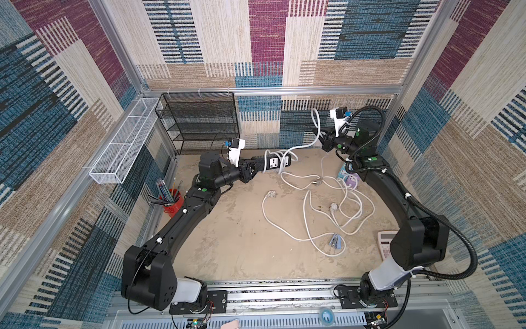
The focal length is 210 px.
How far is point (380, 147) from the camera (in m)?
1.19
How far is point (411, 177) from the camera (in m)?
0.95
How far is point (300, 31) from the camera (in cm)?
78.2
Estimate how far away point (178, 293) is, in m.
0.53
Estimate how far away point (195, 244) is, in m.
0.89
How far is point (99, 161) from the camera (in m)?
0.67
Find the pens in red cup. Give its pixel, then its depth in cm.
(166, 198), 91.9 cm
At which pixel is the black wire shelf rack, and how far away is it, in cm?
(187, 116), 108.3 cm
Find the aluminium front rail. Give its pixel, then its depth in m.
(266, 304), 0.752 m
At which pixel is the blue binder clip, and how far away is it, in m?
(336, 241), 0.865 m
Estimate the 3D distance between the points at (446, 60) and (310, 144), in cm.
58.5
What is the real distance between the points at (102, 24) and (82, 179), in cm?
54.9
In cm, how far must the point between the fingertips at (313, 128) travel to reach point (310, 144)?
9.3
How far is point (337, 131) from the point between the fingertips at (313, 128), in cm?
11.1
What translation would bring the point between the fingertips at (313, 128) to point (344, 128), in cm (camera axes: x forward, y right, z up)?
-9.7, 8.0, -1.9
